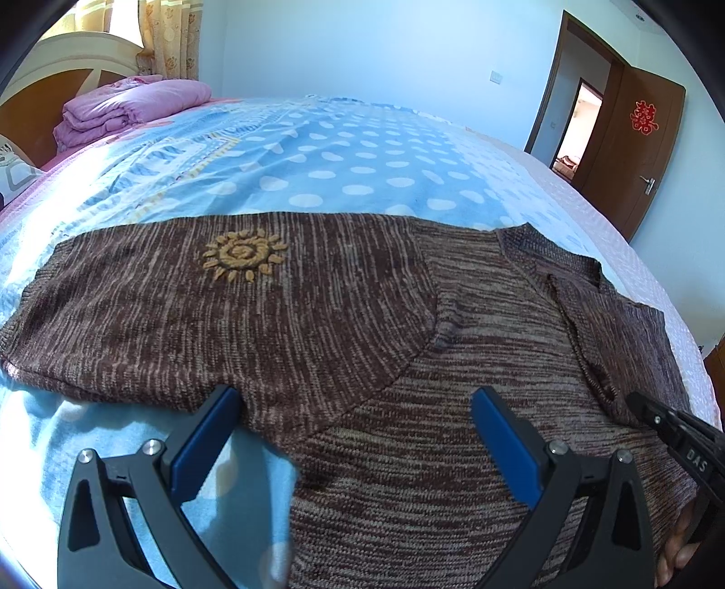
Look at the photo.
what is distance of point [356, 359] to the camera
Roughly 5.1 in from the viewpoint.
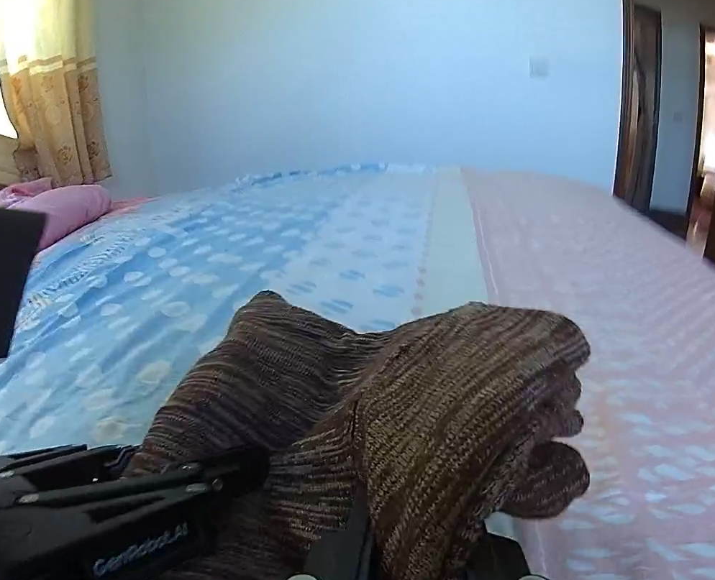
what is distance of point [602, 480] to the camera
Roughly 7.2 in from the viewpoint.
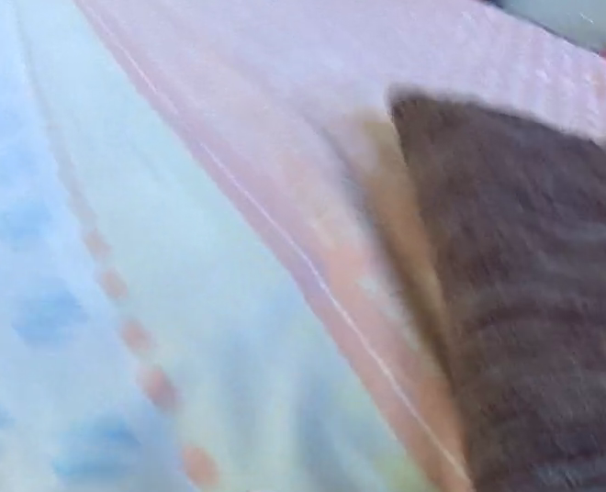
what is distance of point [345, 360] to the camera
Roughly 7.8 in from the viewpoint.
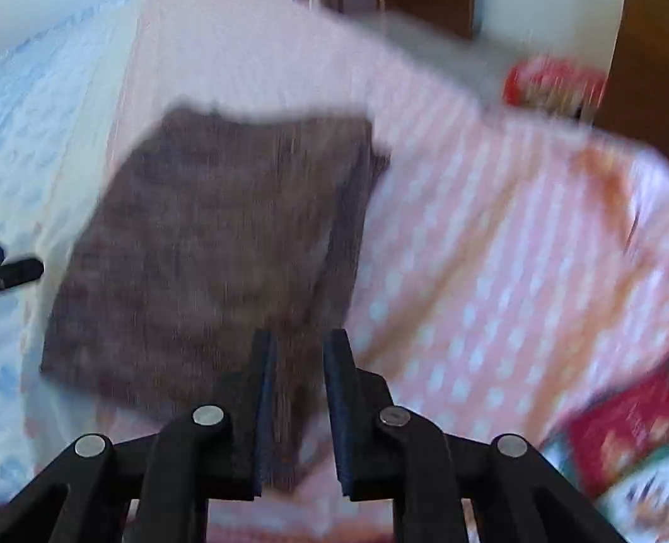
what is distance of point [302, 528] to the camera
Roughly 5.4 in from the viewpoint.
